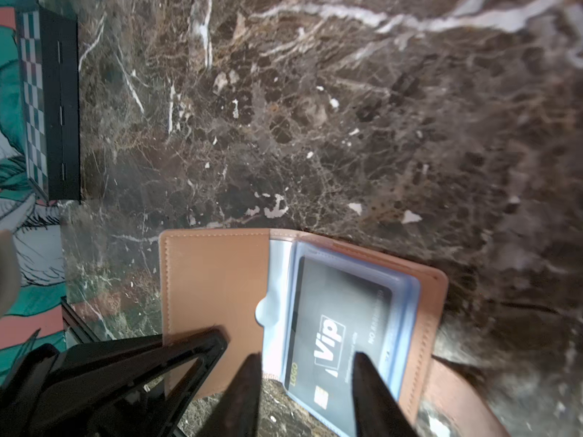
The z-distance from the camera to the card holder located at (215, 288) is 14.8 cm.
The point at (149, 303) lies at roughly 29.5 cm from the camera.
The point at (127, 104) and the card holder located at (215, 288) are 24.7 cm apart.
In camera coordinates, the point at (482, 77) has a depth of 9.5 cm.
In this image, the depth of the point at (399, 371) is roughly 11.7 cm.
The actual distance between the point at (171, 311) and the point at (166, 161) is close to 15.4 cm.
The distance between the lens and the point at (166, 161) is 24.5 cm.
